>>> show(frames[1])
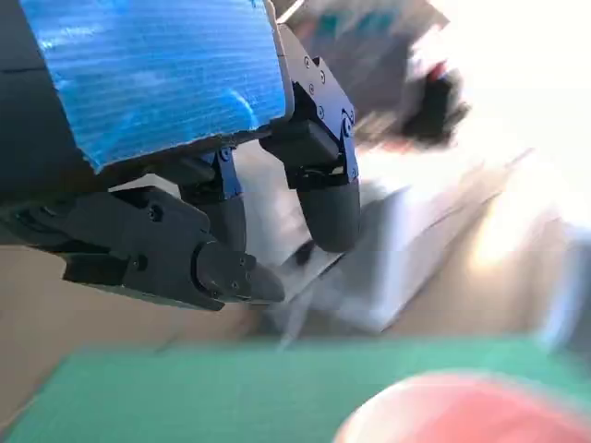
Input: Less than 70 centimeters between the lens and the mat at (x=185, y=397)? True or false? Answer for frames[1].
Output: true
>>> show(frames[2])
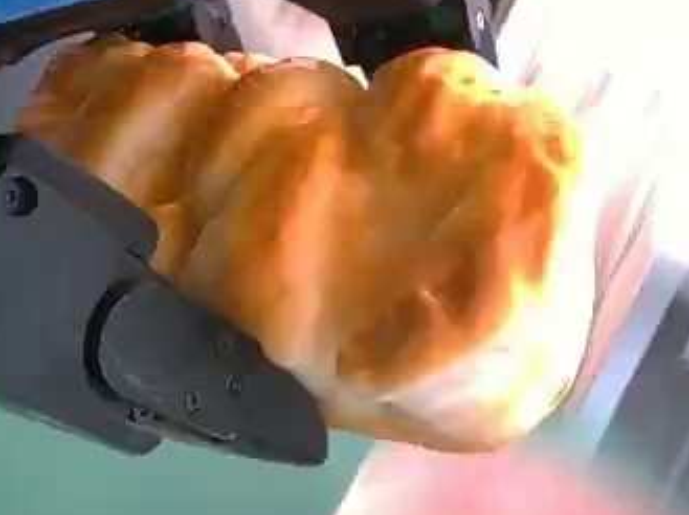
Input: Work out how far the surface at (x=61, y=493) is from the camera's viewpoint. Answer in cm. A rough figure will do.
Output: 48
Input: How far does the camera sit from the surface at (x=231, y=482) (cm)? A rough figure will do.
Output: 54
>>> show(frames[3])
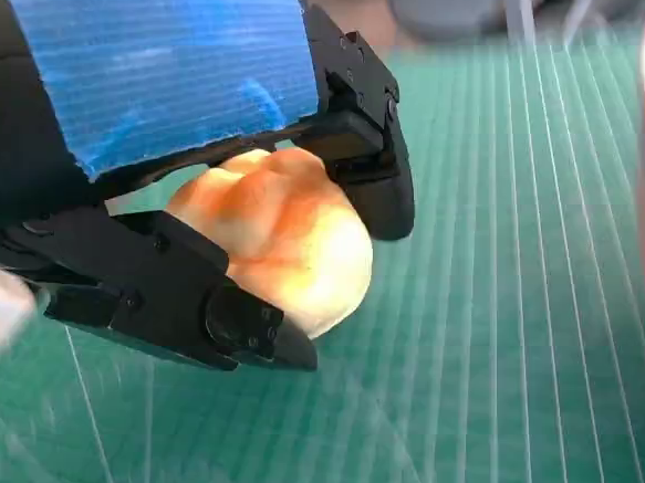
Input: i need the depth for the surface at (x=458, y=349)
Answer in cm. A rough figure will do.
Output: 17
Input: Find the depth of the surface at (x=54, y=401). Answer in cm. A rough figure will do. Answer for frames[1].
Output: 35
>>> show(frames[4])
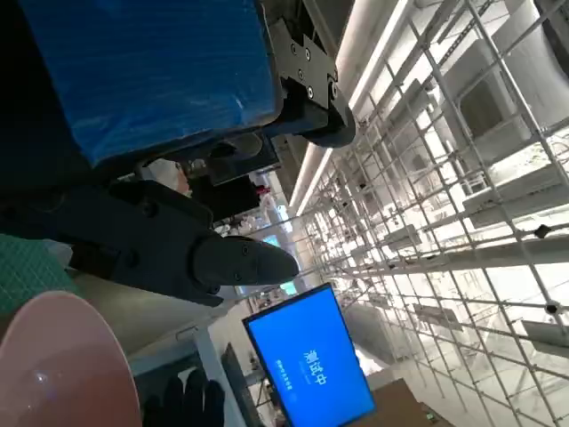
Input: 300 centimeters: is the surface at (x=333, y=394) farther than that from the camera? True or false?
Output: false
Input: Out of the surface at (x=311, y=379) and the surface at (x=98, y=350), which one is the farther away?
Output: surface at (x=311, y=379)
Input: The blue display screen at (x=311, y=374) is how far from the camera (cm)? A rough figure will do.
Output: 118
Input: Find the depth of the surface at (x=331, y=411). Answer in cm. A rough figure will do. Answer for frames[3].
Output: 16
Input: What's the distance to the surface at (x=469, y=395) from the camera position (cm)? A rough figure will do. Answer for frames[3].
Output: 16
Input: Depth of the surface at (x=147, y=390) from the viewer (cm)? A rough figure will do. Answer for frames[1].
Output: 37
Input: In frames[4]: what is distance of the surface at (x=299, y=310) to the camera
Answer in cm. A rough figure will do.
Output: 118
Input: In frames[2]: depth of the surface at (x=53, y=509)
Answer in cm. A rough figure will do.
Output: 47
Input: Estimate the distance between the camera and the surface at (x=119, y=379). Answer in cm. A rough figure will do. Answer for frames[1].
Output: 38
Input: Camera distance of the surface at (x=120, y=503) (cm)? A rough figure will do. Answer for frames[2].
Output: 49
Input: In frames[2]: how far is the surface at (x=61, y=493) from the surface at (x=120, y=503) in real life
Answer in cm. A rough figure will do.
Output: 3
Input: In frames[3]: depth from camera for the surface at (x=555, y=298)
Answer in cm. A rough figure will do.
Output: 18
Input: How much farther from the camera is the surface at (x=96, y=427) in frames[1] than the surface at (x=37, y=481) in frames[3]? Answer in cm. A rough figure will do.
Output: 16
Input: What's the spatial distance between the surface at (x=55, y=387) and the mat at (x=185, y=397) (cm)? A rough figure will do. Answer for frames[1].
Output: 13
